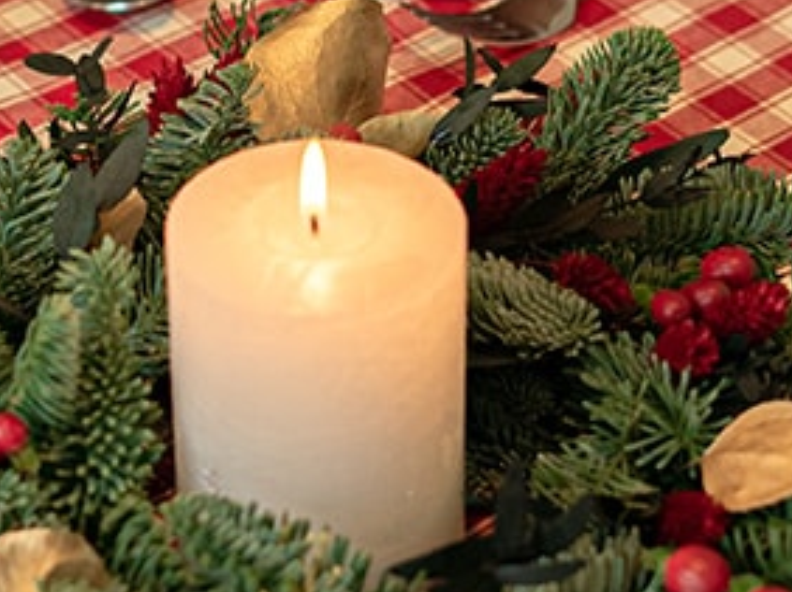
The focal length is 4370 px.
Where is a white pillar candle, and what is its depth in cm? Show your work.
Pixel: (324, 343)
Endpoints: (285, 147), (380, 562)
Apparent size = sqrt((380 - 285)**2 + (562 - 147)**2) = 426 px
Real size ~ 9.5 cm
Depth = focal length * real size / apparent size = 4370 * 9.5 / 426 = 97.5 cm
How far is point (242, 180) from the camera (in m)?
0.994
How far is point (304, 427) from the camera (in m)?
0.971
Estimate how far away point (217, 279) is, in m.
0.967
